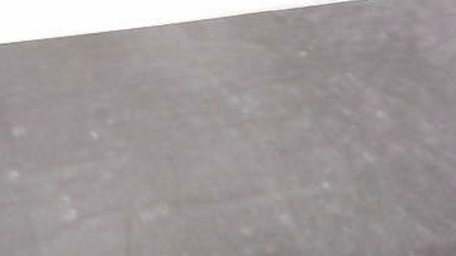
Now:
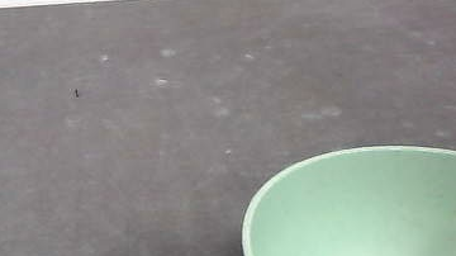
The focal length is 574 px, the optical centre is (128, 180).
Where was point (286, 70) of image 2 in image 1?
[126, 154]
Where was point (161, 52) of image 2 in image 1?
[12, 131]
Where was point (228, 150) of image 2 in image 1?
out of view
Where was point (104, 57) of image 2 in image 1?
out of view
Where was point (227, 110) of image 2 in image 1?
[75, 213]
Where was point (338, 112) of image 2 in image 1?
[168, 209]
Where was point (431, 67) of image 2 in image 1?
[243, 145]
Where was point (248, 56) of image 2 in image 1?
[93, 134]
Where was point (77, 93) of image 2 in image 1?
out of view
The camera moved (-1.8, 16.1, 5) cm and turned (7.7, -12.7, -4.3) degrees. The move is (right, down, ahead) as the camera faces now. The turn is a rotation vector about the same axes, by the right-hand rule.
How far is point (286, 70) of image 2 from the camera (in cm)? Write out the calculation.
Same point in image 1: (126, 154)
Lens distortion: small
With the camera's turn undone = (126, 154) rotated by (-7.7, 12.7, 4.3) degrees = (255, 237)
Shift in y = 237 - 70 = 167 px
Pixels from centre = 237 - 180 = 57 px
Depth = (focal length * move down - pixels from centre * move ahead) / shift = (574 * 16.1 - 57 * 5) / 167 = (9241.4 - 285) / 167 = 8956.4 / 167 = 53.6 cm
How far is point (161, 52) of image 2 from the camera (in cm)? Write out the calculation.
Same point in image 1: (12, 131)
Lens distortion: small
With the camera's turn undone = (12, 131) rotated by (-7.7, 12.7, 4.3) degrees = (142, 205)
Shift in y = 205 - 52 = 153 px
Pixels from centre = 205 - 180 = 25 px
Depth = (focal length * move down - pixels from centre * move ahead) / shift = (574 * 16.1 - 25 * 5) / 153 = (9241.4 - 125) / 153 = 9116.4 / 153 = 59.6 cm
